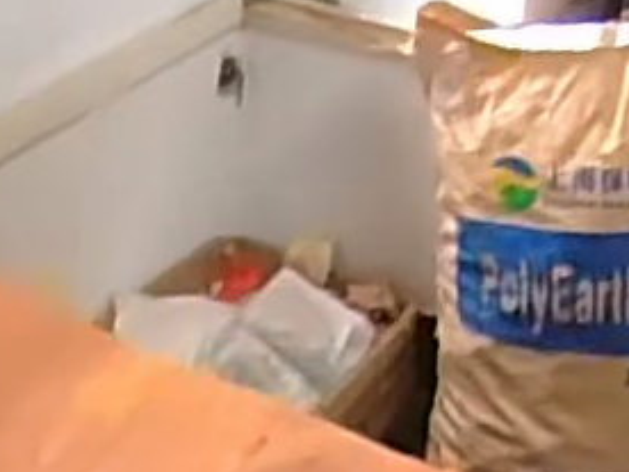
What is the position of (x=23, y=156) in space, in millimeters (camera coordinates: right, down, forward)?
(-321, -90, 1607)

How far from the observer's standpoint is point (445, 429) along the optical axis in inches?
63.68

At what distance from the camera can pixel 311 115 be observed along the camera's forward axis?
5.850 feet

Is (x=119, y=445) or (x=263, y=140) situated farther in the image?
(x=263, y=140)

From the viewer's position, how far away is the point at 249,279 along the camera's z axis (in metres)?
1.851

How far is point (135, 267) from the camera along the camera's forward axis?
176.5 centimetres

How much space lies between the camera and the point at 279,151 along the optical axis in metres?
1.811

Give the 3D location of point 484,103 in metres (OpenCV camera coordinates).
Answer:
(0.173, -0.135, 1.430)

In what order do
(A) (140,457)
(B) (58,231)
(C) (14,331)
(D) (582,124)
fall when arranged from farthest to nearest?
1. (B) (58,231)
2. (D) (582,124)
3. (C) (14,331)
4. (A) (140,457)

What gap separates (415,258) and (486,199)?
0.333 m

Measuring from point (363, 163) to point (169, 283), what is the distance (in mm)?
297

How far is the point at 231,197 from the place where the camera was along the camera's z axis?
184.1cm

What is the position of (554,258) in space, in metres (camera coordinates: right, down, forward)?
(0.246, 0.024, 1.438)

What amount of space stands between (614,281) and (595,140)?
150 mm

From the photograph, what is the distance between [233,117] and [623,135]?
58.5 centimetres

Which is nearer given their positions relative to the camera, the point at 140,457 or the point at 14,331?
the point at 140,457

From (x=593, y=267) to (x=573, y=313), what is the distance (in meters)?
0.053

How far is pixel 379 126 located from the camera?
5.757 feet

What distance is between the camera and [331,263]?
1.829 m

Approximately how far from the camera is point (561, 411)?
59.93 inches

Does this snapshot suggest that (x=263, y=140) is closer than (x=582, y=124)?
No

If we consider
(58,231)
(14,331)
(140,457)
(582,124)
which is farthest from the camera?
(58,231)

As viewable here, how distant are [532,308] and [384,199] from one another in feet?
1.237
